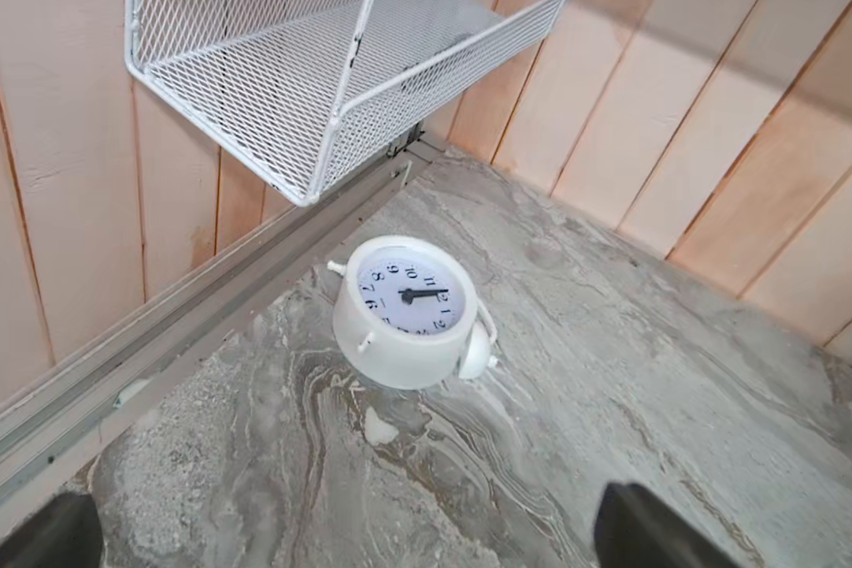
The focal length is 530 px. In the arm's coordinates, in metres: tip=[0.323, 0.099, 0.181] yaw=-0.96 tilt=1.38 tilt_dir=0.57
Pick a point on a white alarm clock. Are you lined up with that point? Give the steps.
White alarm clock: pixel (409, 309)
Spot straight below the gripper: below the picture
Error right in the picture ≈ 0.064 m
Error up in the picture ≈ 0.174 m
Picture right, in the arm's axes = (cos(yaw), sin(yaw)) = (cos(-0.96), sin(-0.96)) = (0.574, -0.819)
Picture up, in the arm's axes = (-sin(yaw), cos(yaw)) = (0.819, 0.574)
Move = error right × picture right + error up × picture up = 0.064 × (0.574, -0.819) + 0.174 × (0.819, 0.574) = (0.179, 0.047) m
Target = tip + move = (0.323, 0.099) + (0.179, 0.047) = (0.502, 0.146) m
Length of the move = √(0.179² + 0.047²) = 0.185 m
Lined up (within 0.02 m)? 0.185 ≥ 0.02, so no
